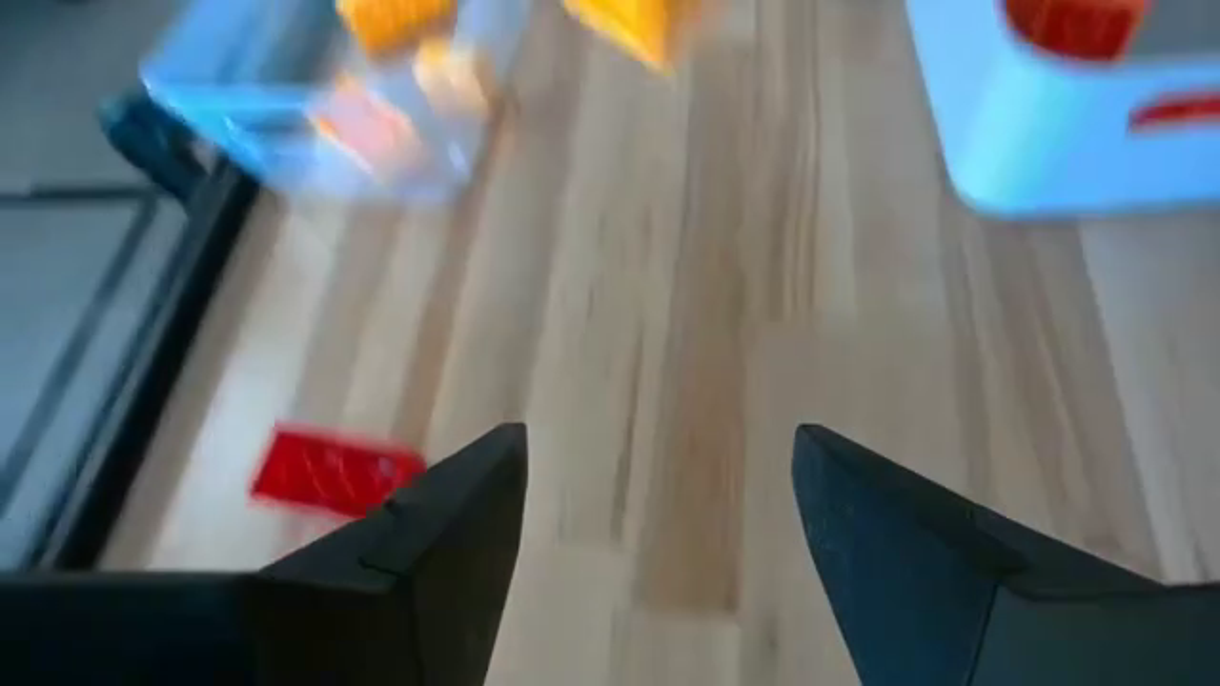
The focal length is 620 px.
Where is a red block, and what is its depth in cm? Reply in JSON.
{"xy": [336, 473], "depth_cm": 25.1}
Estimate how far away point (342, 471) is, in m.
0.25
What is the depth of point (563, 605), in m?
0.22
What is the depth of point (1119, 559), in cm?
19.4
